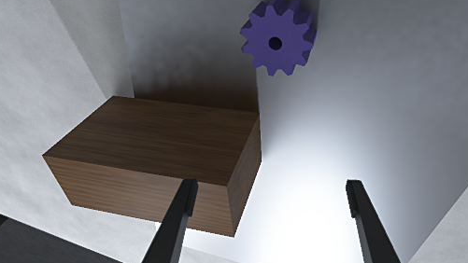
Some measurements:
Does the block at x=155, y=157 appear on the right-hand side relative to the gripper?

No.

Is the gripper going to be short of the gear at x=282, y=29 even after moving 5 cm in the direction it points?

Yes.

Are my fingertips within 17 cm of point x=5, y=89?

No.

